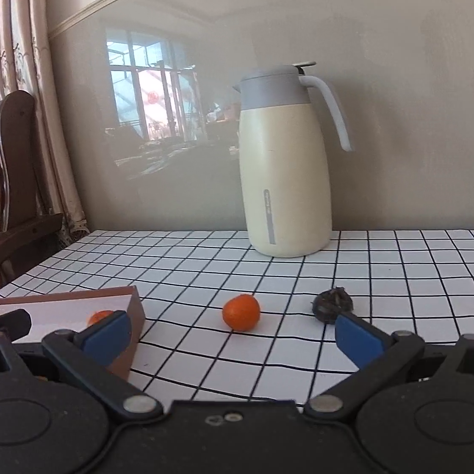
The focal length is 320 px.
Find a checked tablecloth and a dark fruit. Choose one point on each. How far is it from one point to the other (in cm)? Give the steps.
Checked tablecloth: pixel (433, 282), depth ≈ 33.5 cm
Dark fruit: pixel (332, 303), depth ≈ 30.4 cm
Offset in the image plane ≈ 14.8 cm
Depth offset = 33.5 - 30.4 = 3.1 cm
Straight-line distance = sqrt(offset in the image plane^2 + depth offset^2) = sqrt(14.8^2 + 3.1^2) = 15.1 cm
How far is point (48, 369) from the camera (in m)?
0.074
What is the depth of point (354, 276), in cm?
38.8
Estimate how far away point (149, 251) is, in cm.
56.5
